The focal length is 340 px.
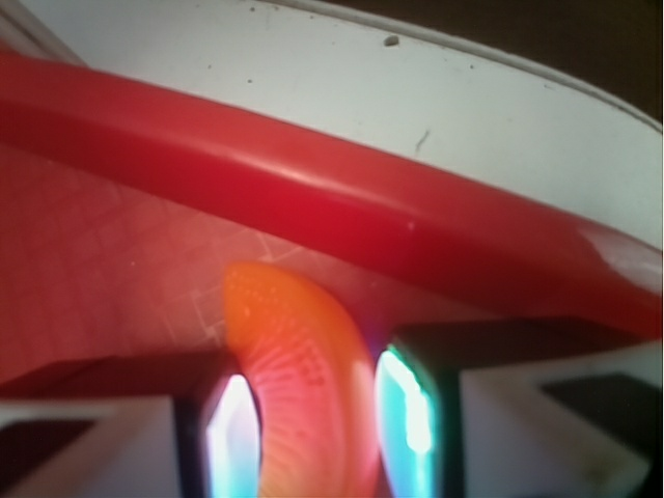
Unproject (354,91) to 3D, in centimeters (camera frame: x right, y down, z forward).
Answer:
(0.9, -3.7, 7.8)

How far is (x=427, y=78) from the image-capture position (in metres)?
0.077

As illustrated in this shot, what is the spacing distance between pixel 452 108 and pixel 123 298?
0.274 feet

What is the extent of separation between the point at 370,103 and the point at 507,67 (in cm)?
3.4

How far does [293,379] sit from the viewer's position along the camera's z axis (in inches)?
2.46

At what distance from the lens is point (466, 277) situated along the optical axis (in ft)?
0.198

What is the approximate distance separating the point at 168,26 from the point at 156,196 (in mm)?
48

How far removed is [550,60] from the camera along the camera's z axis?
7.5 centimetres

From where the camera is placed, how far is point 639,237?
69mm

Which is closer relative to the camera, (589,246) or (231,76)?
(589,246)

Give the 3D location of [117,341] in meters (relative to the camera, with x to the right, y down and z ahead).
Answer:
(-0.042, 0.018, 0.070)

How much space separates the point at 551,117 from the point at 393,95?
0.036 meters

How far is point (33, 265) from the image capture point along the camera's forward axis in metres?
0.074

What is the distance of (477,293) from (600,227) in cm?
2.2

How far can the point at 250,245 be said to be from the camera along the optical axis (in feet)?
0.231

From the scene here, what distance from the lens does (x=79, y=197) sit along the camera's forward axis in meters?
0.075

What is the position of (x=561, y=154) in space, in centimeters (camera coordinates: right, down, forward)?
(5.5, -2.2, 7.3)

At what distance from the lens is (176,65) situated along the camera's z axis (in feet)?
0.273

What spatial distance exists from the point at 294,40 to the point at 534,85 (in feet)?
0.189

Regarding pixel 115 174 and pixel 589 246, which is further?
pixel 115 174
